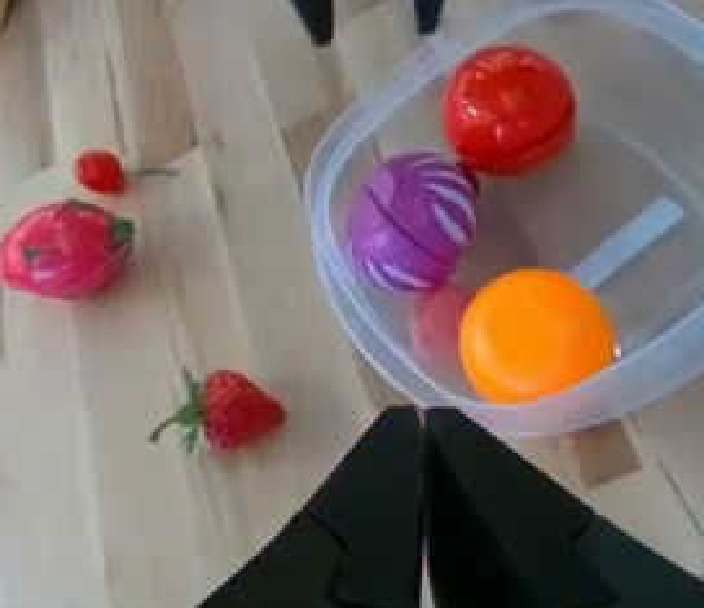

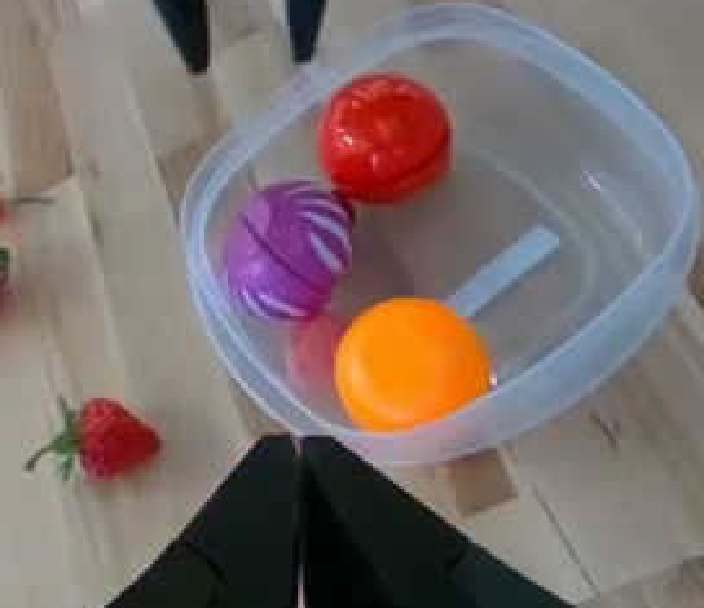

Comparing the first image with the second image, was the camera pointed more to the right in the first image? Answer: No.
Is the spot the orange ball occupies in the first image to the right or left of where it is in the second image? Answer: Right.
